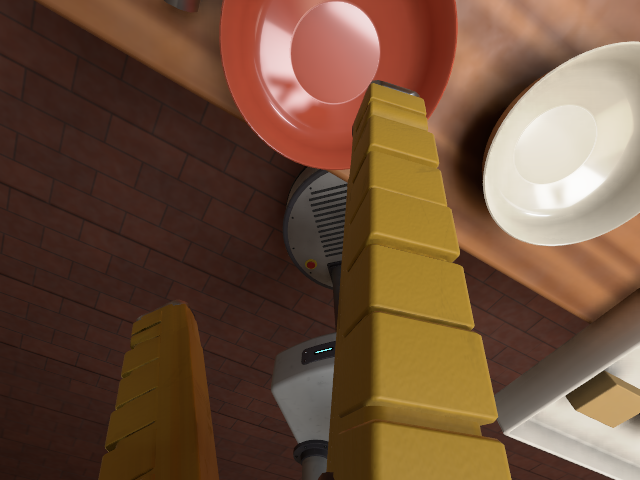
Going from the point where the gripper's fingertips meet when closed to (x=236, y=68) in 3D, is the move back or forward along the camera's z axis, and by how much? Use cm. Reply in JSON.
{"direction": "forward", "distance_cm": 13.9}

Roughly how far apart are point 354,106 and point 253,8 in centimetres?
12.1

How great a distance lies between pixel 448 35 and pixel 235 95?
0.181 meters

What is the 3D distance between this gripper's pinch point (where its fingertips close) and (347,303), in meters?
0.083

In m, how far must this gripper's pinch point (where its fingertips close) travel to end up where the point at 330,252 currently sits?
1.120

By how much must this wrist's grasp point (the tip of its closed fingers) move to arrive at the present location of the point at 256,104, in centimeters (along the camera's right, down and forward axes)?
(-6.0, -14.3, 16.2)

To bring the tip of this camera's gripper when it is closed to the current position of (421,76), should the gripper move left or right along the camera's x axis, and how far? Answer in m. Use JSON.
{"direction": "right", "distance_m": 0.092}

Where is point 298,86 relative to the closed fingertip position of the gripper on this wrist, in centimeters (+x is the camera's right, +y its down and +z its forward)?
(-2.2, -16.7, 17.7)

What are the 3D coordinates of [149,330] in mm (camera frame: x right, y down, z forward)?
(-66, 35, 126)

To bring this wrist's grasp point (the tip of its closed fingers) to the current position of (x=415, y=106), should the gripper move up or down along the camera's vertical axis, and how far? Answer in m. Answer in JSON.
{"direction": "up", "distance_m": 0.053}

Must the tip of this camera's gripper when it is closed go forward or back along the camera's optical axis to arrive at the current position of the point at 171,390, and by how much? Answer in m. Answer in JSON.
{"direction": "back", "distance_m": 0.042}

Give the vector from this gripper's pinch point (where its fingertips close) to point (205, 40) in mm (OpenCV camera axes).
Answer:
(-108, -204, 164)

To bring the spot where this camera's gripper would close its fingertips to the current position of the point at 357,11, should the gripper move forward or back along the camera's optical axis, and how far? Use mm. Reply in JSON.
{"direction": "forward", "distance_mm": 148}

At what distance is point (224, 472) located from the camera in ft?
8.360

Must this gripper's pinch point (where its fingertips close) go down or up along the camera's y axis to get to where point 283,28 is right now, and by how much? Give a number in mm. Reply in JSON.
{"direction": "up", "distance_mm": 207}

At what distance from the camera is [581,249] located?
16.56 inches

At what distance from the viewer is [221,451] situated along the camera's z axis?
2400 mm

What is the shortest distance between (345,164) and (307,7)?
139mm

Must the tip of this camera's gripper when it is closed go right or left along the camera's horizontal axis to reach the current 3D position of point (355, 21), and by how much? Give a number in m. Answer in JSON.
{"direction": "right", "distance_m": 0.031}

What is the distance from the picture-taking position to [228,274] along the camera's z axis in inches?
63.41
